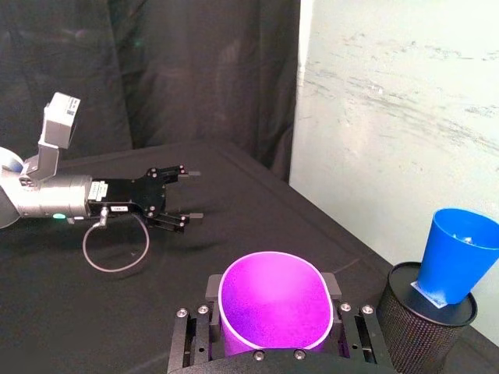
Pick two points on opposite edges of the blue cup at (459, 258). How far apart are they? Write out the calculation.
Physical span ≈ 9.4 cm
Endpoints: (448, 303), (472, 212)
Span in pixels = √((472 − 448)² + (303 − 212)²) = 94 px
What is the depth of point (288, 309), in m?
0.165
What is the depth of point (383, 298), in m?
0.336
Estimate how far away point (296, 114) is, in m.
1.061
